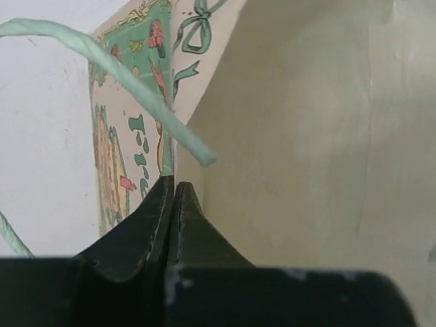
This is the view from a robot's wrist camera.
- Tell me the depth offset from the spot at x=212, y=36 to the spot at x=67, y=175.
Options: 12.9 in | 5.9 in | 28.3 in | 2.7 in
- 12.9 in
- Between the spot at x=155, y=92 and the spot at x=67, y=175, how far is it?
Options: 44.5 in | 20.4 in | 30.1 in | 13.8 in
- 13.8 in
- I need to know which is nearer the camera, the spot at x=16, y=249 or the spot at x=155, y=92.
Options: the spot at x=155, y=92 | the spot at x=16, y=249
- the spot at x=155, y=92
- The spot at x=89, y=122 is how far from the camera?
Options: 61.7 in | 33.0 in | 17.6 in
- 17.6 in
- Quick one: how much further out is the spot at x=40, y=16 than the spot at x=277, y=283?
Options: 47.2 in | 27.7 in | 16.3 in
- 16.3 in
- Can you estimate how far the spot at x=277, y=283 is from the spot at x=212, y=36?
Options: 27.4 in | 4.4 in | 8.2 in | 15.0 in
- 4.4 in
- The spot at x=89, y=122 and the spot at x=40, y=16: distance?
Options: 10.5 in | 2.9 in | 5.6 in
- 5.6 in
